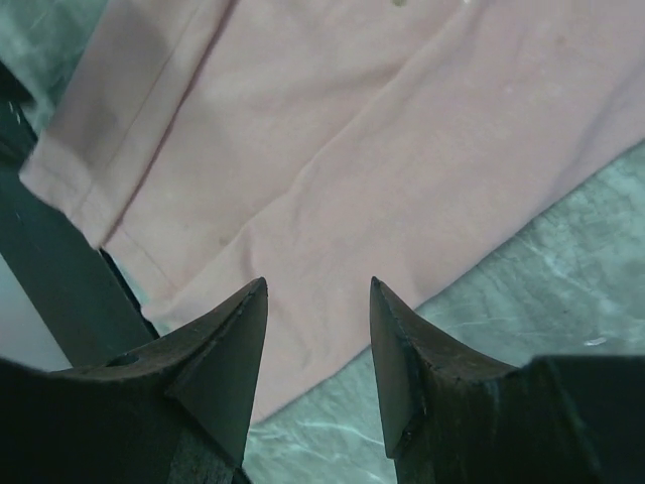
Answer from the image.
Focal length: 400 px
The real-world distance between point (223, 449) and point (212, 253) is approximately 20.5 centimeters.
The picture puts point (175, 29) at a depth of 25.3 centimeters.
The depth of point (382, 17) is 20.7 centimeters.
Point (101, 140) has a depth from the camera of 29.9 centimeters.
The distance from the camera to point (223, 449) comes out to 9.2 centimeters.
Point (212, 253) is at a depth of 28.5 centimeters.
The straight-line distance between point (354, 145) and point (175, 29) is 14.2 centimeters.
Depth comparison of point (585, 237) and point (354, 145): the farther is point (354, 145).
